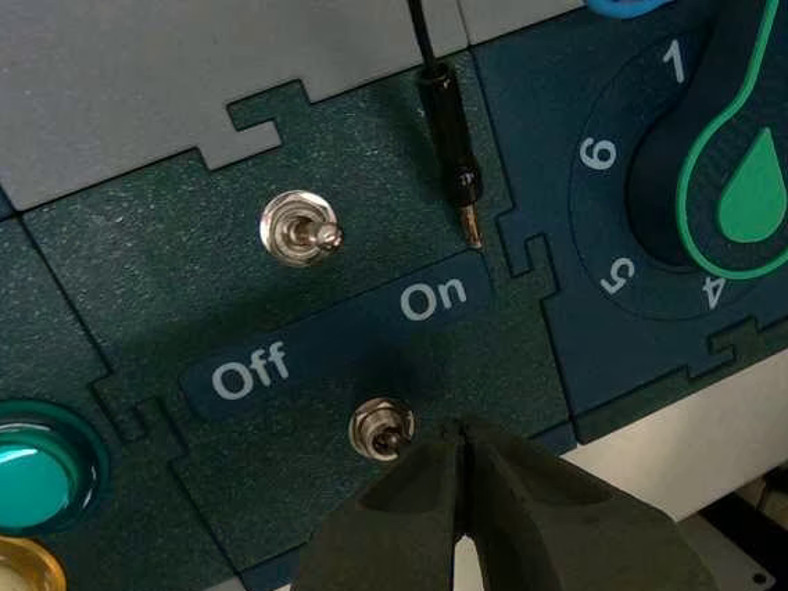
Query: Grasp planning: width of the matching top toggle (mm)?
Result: ~17 millimeters
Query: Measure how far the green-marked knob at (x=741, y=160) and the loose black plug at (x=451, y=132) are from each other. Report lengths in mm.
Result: ~69 millimeters
